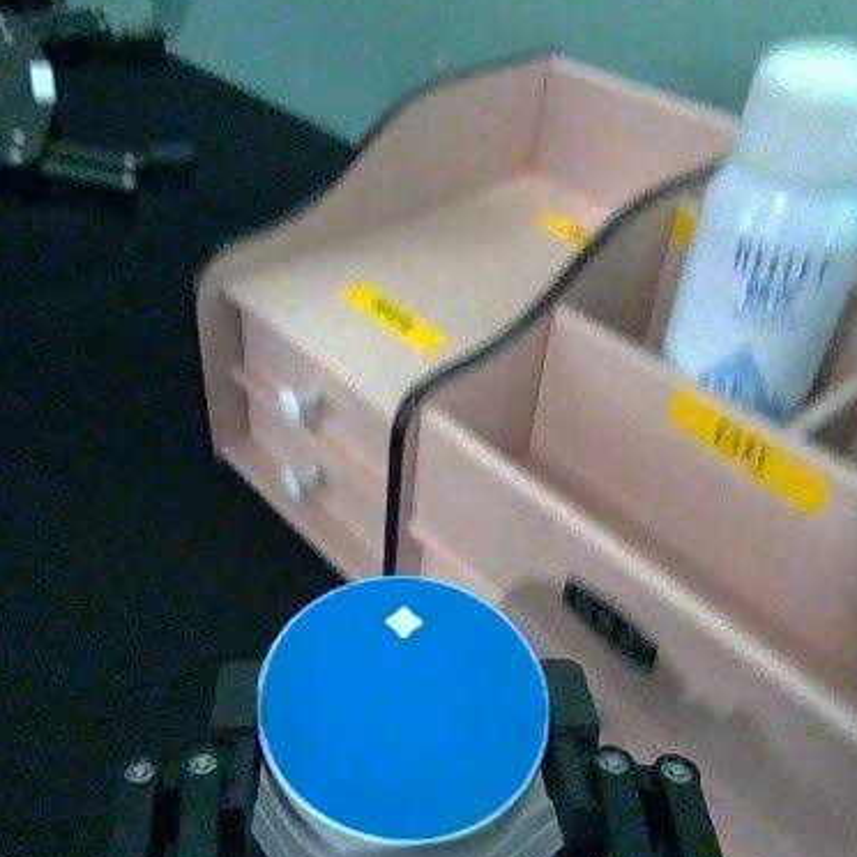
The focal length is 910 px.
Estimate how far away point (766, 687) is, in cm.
20.5
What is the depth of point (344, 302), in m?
0.335
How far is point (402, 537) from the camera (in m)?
0.304
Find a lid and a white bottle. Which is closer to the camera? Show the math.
Lid: pixel (452, 754), depth ≈ 13.6 cm
White bottle: pixel (782, 238), depth ≈ 23.2 cm
Compare the depths: 13.6 < 23.2
Closer: lid
